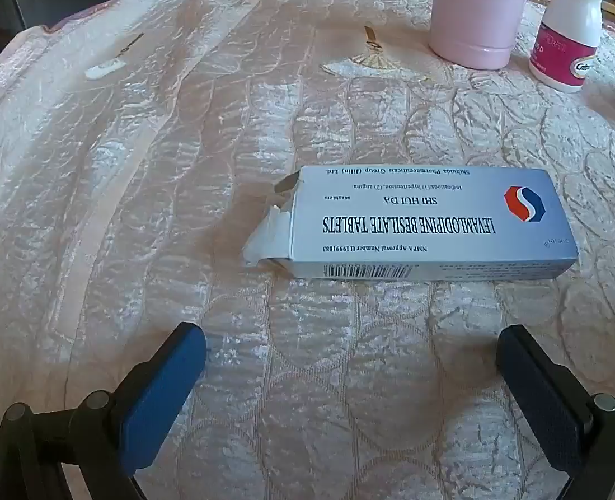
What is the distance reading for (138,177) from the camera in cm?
16.3

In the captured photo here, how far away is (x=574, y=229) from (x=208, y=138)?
0.188m

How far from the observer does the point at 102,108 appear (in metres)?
0.213

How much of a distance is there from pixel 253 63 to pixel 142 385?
21.6 cm

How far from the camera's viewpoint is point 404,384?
0.327 ft

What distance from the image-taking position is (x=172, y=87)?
212 millimetres

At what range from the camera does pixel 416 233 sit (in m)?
0.109

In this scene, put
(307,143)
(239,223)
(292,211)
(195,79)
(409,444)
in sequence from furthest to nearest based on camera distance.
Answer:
(195,79), (307,143), (239,223), (292,211), (409,444)

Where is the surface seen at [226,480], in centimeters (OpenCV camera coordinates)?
(-2.7, 7.1, 8.8)

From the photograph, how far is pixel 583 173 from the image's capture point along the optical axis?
0.454 ft

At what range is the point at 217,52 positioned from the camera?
0.235 metres

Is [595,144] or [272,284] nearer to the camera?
[272,284]

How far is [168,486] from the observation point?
0.286 feet

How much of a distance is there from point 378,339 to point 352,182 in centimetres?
5.6

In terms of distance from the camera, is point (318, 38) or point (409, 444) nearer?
point (409, 444)

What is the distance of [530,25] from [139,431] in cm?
44.8

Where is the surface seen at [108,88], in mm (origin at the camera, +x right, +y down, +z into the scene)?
(-173, -132, 233)
